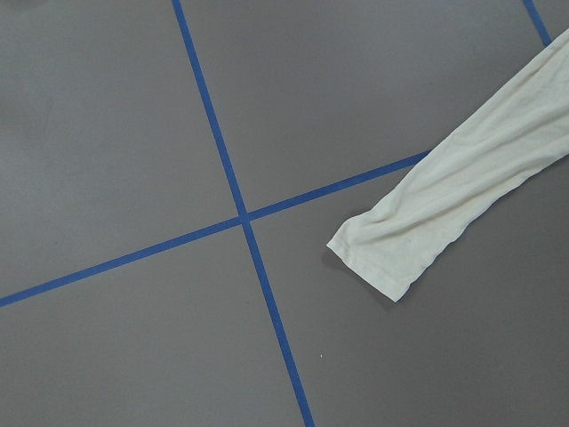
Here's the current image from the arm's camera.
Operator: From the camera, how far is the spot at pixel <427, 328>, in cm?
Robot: 44.6 cm, roughly.
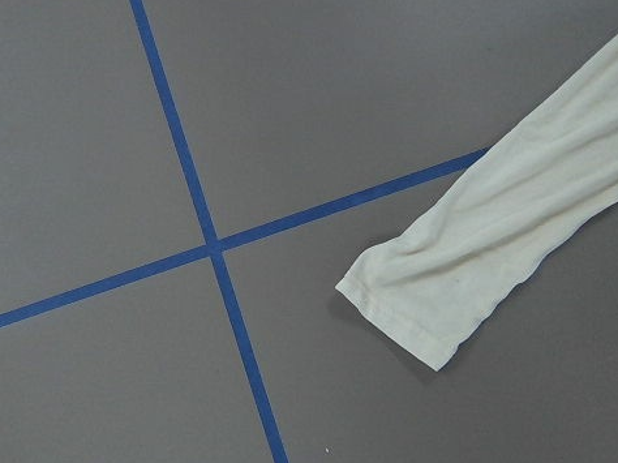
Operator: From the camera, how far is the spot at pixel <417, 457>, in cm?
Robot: 44.4 cm, roughly.
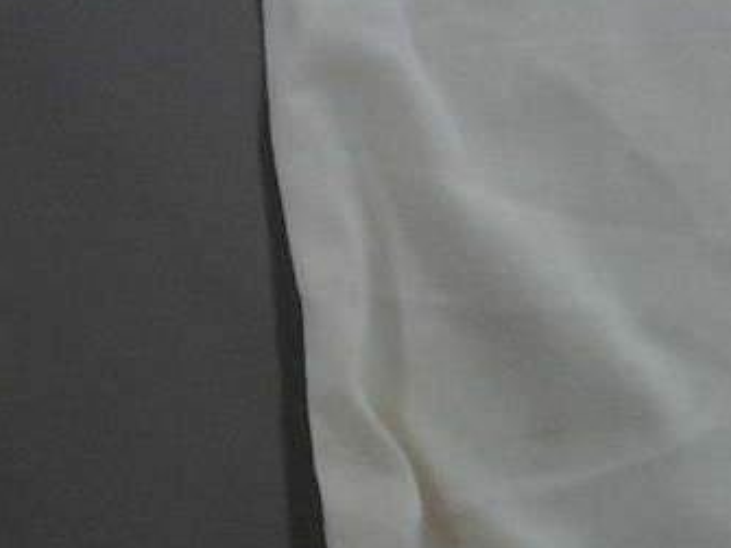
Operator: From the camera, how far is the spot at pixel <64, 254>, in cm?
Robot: 16.2 cm, roughly.
